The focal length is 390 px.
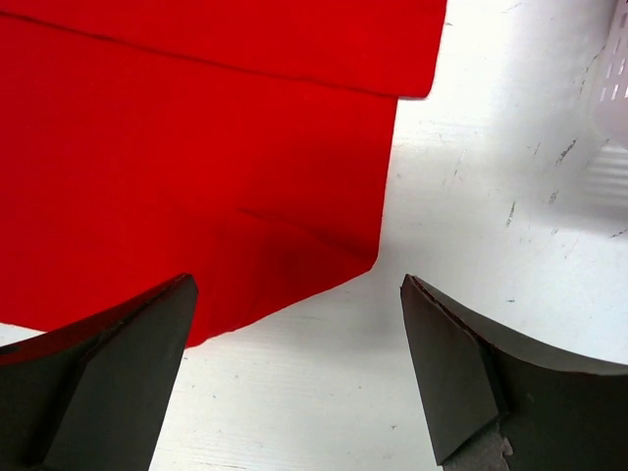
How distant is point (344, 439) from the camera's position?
0.274 meters

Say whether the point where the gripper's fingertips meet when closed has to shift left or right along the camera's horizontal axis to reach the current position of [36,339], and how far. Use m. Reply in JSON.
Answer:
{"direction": "left", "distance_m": 0.055}

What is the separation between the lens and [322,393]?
26.4cm

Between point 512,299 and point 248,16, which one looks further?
point 512,299

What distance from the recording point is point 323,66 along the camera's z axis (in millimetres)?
202

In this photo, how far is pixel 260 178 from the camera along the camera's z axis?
221mm

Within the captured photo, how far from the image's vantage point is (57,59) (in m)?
0.207

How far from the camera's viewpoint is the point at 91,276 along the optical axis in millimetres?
245

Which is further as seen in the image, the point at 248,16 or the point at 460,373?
the point at 248,16

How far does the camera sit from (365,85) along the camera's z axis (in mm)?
204

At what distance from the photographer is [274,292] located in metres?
0.242

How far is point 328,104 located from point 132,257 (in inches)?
5.96

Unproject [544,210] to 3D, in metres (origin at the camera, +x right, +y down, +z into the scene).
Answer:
(0.132, -0.018, 0.219)

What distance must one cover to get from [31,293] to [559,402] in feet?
0.970

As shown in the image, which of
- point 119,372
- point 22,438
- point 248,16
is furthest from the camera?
point 248,16

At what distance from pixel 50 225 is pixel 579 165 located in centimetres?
31.3

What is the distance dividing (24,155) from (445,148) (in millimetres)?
244

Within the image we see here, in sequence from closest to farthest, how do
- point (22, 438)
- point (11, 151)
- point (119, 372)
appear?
point (22, 438)
point (119, 372)
point (11, 151)

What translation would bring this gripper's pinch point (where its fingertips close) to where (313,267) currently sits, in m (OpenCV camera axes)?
(0.006, -0.001, 0.086)

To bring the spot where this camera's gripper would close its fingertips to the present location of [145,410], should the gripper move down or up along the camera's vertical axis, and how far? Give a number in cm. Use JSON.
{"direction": "down", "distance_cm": 3.1}

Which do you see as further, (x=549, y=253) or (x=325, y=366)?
(x=325, y=366)

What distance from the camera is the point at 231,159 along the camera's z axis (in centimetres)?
21.9

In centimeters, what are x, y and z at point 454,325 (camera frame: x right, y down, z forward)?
(3.5, 2.1, 9.5)

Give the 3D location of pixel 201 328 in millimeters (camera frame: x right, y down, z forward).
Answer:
(-73, 57, 250)

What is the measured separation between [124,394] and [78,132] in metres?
0.182

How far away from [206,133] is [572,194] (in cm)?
21.0

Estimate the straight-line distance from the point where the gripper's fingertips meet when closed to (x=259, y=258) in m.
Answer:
0.091
